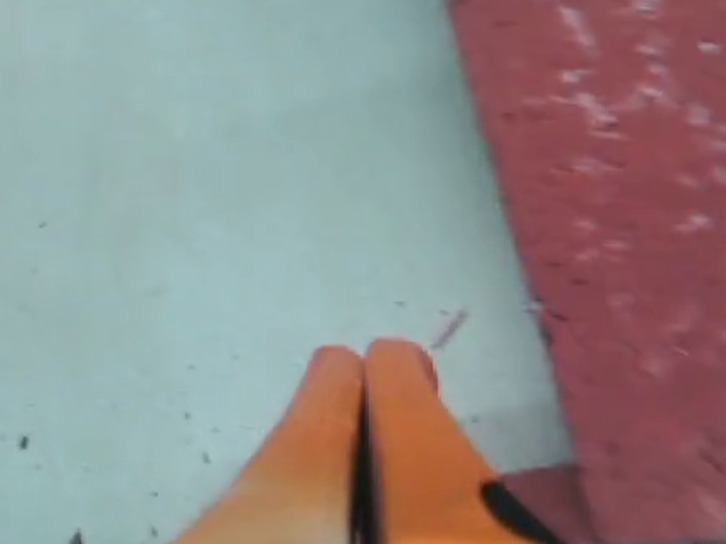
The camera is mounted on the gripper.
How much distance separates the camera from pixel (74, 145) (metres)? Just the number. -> 0.216
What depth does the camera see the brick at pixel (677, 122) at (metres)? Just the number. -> 0.145
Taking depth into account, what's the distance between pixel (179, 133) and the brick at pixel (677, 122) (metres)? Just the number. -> 0.122
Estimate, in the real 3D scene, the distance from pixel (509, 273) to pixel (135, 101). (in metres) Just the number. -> 0.104
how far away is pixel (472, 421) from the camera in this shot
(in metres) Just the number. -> 0.202
